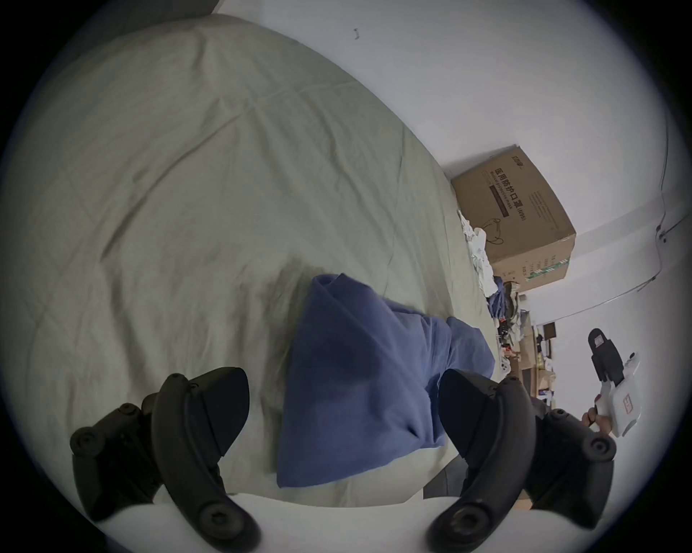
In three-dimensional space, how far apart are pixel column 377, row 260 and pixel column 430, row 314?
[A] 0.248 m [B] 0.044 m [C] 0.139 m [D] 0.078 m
[C] 0.139 m
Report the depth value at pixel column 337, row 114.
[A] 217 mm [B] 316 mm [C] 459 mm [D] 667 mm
[B] 316 mm
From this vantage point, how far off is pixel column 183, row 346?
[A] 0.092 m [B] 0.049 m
[A] 0.092 m
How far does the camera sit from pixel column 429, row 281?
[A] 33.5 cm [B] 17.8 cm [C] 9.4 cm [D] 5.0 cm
[A] 33.5 cm
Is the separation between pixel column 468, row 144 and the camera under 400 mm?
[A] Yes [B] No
[B] No
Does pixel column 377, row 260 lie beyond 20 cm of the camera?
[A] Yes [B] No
[A] Yes
